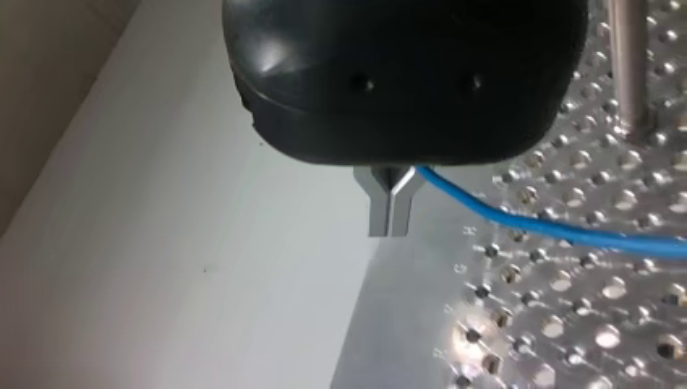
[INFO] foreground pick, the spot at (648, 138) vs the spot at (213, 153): spot at (648, 138)
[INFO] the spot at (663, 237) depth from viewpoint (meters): 0.20
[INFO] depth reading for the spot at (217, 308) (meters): 1.25
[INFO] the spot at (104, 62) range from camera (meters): 2.28
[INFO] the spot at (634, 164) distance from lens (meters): 0.22
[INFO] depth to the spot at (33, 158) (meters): 2.09
